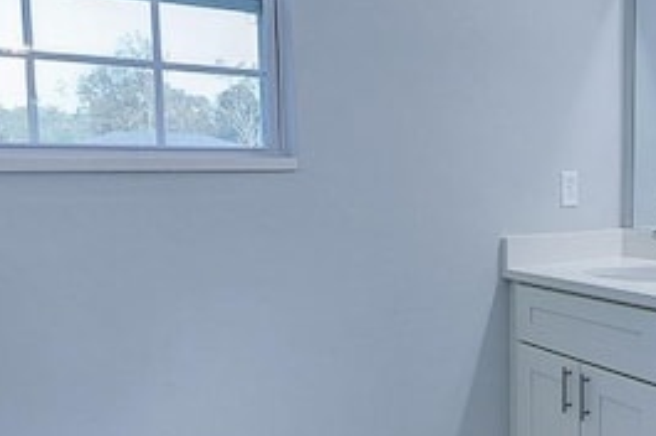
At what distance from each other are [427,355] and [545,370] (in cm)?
35

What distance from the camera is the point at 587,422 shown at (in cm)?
158

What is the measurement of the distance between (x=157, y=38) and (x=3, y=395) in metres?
0.84

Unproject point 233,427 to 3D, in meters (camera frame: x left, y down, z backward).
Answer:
(0.21, 0.52, -1.64)

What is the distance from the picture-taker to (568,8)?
1943mm

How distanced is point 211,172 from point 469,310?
2.76 ft

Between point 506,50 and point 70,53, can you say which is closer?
point 70,53

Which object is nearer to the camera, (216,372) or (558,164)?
(216,372)

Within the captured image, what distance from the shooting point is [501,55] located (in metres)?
1.86

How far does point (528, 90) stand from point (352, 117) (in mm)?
603

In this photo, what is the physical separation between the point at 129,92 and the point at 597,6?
1.45 m

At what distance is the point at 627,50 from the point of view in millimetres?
2024

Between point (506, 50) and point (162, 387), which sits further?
point (506, 50)

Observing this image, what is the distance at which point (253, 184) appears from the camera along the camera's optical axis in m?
1.63

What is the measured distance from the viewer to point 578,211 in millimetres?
1992

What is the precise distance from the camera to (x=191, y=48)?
1.66m

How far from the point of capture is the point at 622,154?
6.71 ft

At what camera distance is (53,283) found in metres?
1.50

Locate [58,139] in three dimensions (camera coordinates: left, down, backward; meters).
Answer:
(0.56, -0.17, -1.56)

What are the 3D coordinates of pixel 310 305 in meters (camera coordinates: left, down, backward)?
(0.02, 0.23, -1.69)

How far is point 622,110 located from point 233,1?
1.30 metres
